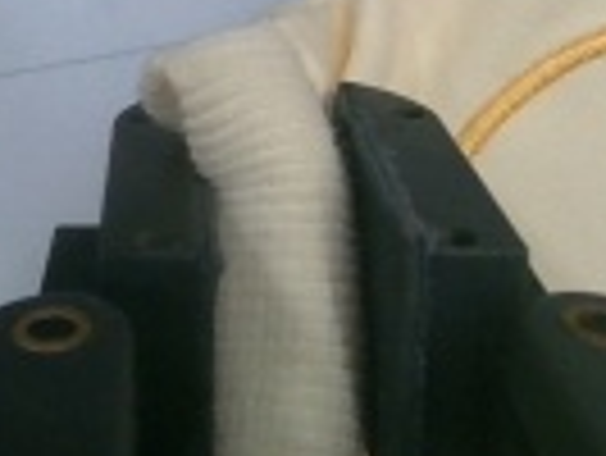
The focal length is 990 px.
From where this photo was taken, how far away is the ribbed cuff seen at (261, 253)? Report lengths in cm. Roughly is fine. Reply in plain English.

9 cm.

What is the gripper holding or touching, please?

It has a cream, ribbed piece of fabric between its jaws.

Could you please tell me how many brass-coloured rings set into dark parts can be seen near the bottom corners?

There are two brass-coloured rings, one on each side.

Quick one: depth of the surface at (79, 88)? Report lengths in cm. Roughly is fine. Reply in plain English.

Maybe 16 cm.

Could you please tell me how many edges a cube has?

Twelve edges

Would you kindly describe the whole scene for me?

Two dark jaws sit on either side of a cream, ribbed piece of fabric that runs up from the bottom of the photo. Behind them is more cream fabric with a curved yellow-orange strip, and a pale bluish surface shows on the left. The picture is rather blurry.

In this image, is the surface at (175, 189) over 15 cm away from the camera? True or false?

false

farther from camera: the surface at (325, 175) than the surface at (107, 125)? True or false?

false

